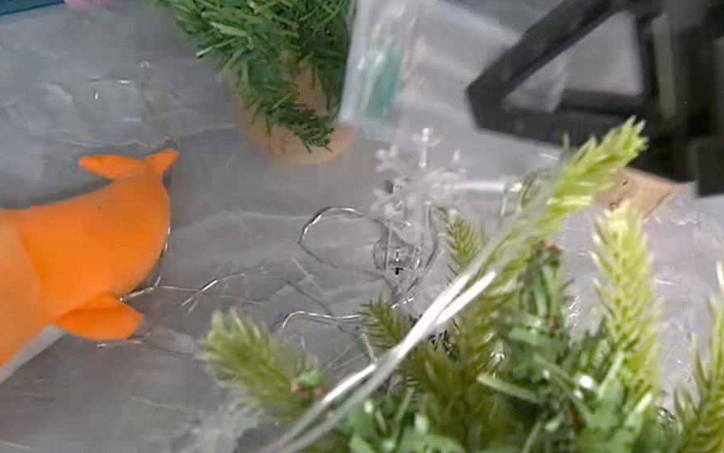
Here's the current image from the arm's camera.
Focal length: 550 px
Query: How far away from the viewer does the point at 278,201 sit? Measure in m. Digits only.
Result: 0.509
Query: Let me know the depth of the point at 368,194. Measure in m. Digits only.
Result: 0.517
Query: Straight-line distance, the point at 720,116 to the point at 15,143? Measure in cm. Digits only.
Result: 53.1
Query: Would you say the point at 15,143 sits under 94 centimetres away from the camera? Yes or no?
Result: Yes.
